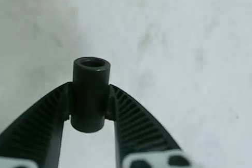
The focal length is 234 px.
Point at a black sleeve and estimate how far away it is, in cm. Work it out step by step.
Pixel: (90, 88)
Endpoints: (86, 132), (93, 57)
Apparent size = sqrt((93 - 86)**2 + (132 - 57)**2) = 75 px
Physical size ~ 4.3 cm
Depth = focal length * physical size / apparent size = 234 * 4.3 / 75 = 13.4 cm
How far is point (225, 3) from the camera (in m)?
0.197
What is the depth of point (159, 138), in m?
0.091
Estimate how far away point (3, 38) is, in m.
0.173
